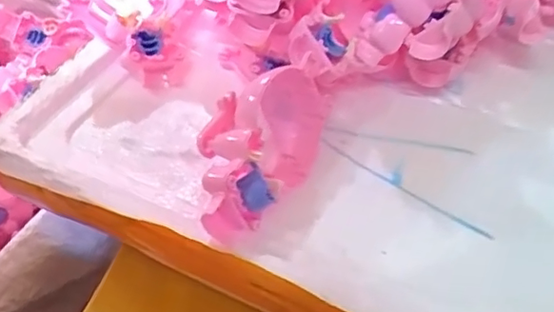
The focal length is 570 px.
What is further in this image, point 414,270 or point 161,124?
point 161,124

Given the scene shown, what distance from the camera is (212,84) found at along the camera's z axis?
0.347 meters

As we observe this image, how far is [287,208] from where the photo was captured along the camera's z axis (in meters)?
0.281

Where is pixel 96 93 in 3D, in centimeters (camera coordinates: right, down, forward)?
(-10.4, -3.6, 32.7)

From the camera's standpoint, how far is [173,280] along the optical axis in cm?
27.9

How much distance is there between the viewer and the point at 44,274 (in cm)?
34.9

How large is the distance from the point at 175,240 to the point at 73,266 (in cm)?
14.4

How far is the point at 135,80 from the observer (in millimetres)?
336

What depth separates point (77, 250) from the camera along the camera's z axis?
1.205 ft

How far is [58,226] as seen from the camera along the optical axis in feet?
1.195

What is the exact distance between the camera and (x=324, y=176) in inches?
11.85

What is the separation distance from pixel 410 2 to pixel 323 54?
0.059 meters

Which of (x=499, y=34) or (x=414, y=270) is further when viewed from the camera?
(x=499, y=34)

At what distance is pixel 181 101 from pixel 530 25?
0.216m

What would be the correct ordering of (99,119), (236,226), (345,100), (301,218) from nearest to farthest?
(236,226), (301,218), (99,119), (345,100)

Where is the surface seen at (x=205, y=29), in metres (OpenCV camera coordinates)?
(-0.050, -0.089, 0.398)

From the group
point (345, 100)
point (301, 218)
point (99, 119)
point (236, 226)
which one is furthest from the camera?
point (345, 100)

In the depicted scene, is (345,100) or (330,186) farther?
(345,100)

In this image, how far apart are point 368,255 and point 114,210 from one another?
121 millimetres

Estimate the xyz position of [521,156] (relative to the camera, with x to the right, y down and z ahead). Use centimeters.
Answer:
(13.8, 0.0, 32.2)

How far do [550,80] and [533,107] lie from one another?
43 mm

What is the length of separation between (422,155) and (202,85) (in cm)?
13.7

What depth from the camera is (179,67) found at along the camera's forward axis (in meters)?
0.349
